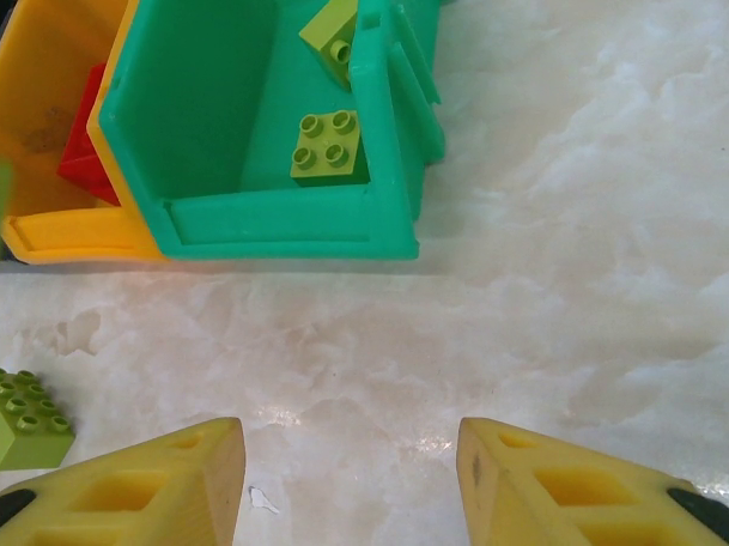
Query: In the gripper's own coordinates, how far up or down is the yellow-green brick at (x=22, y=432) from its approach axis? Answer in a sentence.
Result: The up/down move of the end effector in its own frame that lines it up with the yellow-green brick at (x=22, y=432) is 4.0 inches down.
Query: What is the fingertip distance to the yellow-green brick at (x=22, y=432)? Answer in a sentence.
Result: The yellow-green brick at (x=22, y=432) sits 8.5 inches from the gripper's fingertips.
